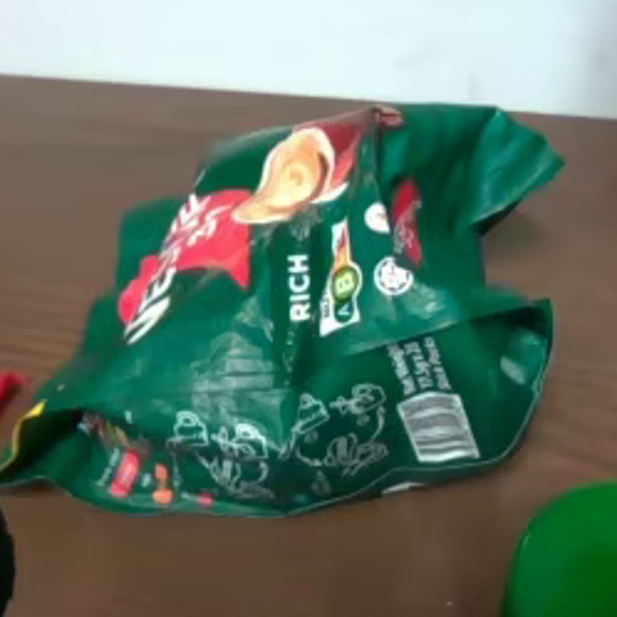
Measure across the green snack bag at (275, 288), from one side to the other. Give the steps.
Real size: about 16.1 cm
Opposite edges: (270, 515), (280, 128)
Apparent size = sqrt((280 - 270)^2 + (515 - 128)^2) = 387 px
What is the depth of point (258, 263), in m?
0.29
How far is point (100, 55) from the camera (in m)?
0.66
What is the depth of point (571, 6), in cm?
56.7
